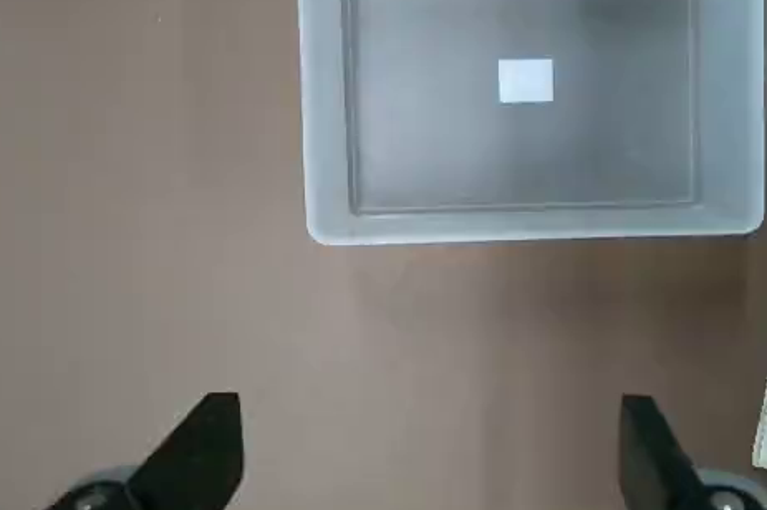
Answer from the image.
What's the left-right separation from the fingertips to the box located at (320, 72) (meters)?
left 0.106 m
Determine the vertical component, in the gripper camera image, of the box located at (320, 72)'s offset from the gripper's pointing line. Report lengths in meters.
up 0.101 m
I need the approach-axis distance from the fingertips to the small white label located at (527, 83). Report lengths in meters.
0.409 m
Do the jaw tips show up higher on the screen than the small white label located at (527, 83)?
no
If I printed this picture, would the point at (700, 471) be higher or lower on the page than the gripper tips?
lower
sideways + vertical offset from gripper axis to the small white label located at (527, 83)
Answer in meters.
right 0.052 m, then up 0.096 m
